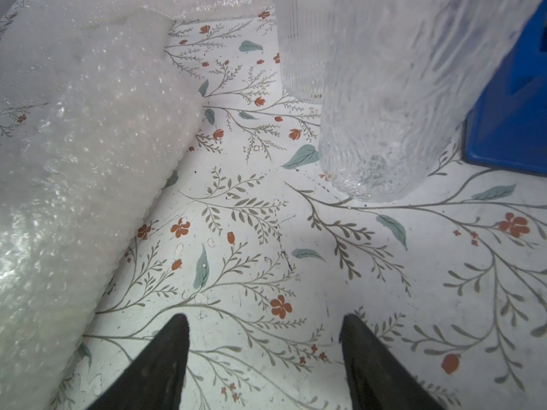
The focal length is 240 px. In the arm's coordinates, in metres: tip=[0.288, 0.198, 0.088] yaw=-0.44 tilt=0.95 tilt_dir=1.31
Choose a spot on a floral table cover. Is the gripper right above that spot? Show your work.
Floral table cover: pixel (468, 268)
Going straight down, the gripper lands at: (292, 327)
Gap right in the picture ≈ 0.116 m
Gap up in the picture ≈ 0.033 m
Picture right, in the arm's axes = (cos(yaw), sin(yaw)) = (cos(-0.44), sin(-0.44)) = (0.905, -0.426)
Picture up, in the arm's axes = (-sin(yaw), cos(yaw)) = (0.426, 0.905)
Move = gap right × picture right + gap up × picture up = 0.116 × (0.905, -0.426) + 0.033 × (0.426, 0.905) = (0.119, -0.020) m
Goal = tip + move = (0.288, 0.198) + (0.119, -0.020) = (0.407, 0.178) m
Distance to move = √(0.119² + (-0.020)²) = 0.121 m
Lined up (within 0.02 m)? 0.121 ≥ 0.02, so no
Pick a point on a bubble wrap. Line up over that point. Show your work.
Bubble wrap: pixel (27, 249)
Going straight down, the gripper lands at: (292, 327)
Gap right in the picture ≈ -0.148 m
Gap up in the picture ≈ 0.038 m
Picture right, in the arm's axes = (cos(yaw), sin(yaw)) = (cos(-0.44), sin(-0.44)) = (0.905, -0.426)
Picture up, in the arm's axes = (-sin(yaw), cos(yaw)) = (0.426, 0.905)
Move = gap right × picture right + gap up × picture up = -0.148 × (0.905, -0.426) + 0.038 × (0.426, 0.905) = (-0.118, 0.097) m
Goal = tip + move = (0.288, 0.198) + (-0.118, 0.097) = (0.170, 0.295) m
Distance to move = √((-0.118)² + 0.097²) = 0.153 m
Lined up before the move (within 0.02 m)? 0.153 ≥ 0.02, so no
